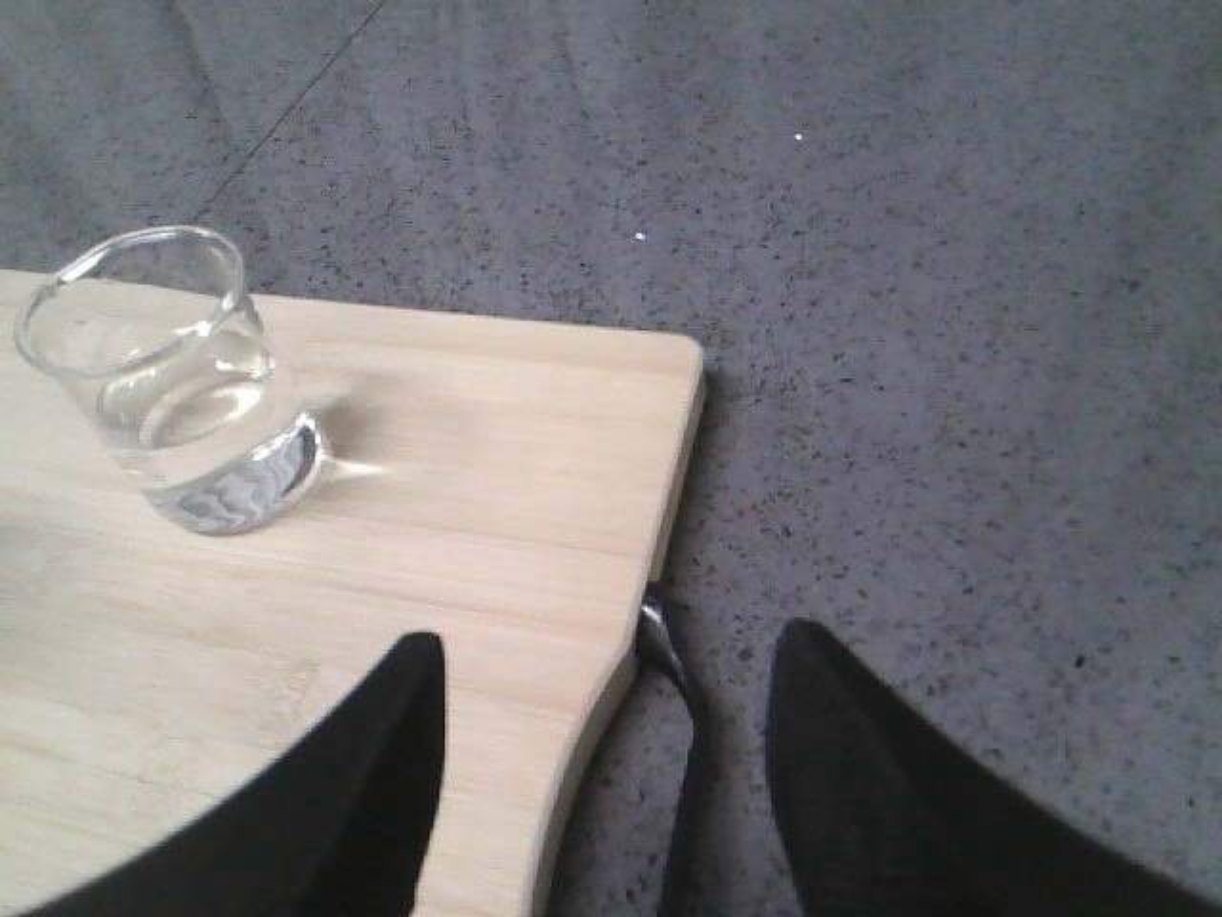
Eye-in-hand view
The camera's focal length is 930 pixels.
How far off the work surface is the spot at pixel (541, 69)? ~0 inches
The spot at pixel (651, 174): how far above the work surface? ~0 inches
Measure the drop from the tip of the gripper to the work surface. ~3 inches
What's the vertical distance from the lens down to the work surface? ~8 inches
